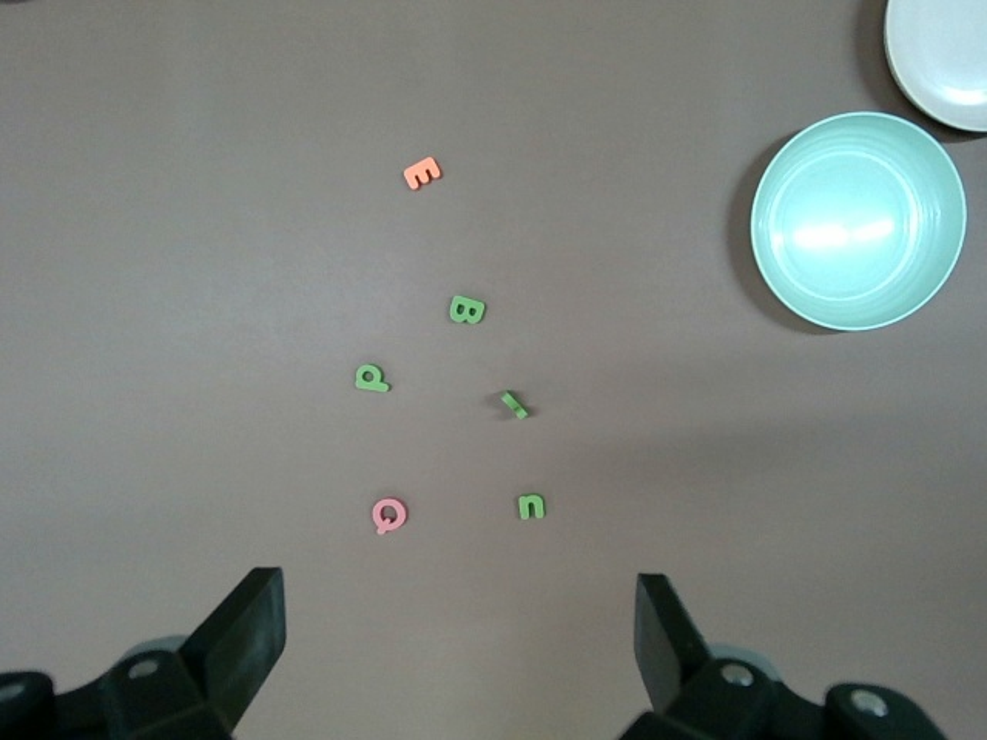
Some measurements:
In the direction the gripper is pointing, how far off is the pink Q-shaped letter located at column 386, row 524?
41.6 centimeters
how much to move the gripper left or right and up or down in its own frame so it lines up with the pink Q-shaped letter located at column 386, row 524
10.1 centimeters to the left / 12.1 centimeters down
